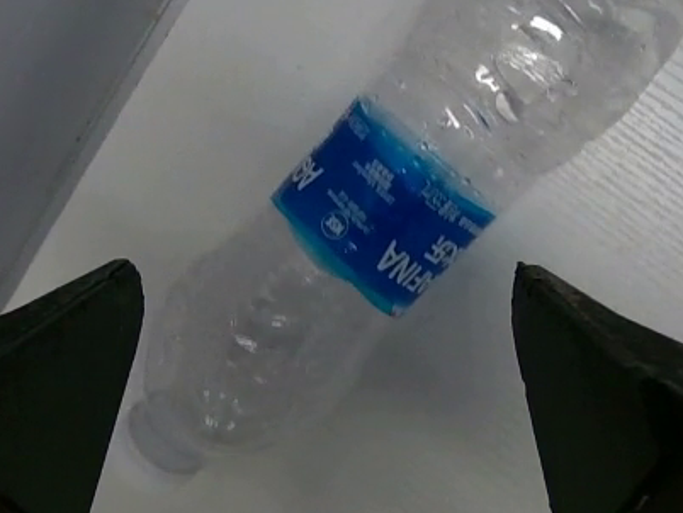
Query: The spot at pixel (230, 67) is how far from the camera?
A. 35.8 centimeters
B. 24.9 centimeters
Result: B. 24.9 centimeters
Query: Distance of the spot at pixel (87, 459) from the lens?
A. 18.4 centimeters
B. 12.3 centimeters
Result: B. 12.3 centimeters
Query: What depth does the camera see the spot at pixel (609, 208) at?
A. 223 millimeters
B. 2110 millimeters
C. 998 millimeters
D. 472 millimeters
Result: A. 223 millimeters
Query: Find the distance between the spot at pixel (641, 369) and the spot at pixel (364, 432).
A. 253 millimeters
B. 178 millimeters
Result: B. 178 millimeters
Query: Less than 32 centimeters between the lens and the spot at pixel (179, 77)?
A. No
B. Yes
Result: B. Yes
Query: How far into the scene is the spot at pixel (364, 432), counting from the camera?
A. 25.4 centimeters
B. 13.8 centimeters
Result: A. 25.4 centimeters
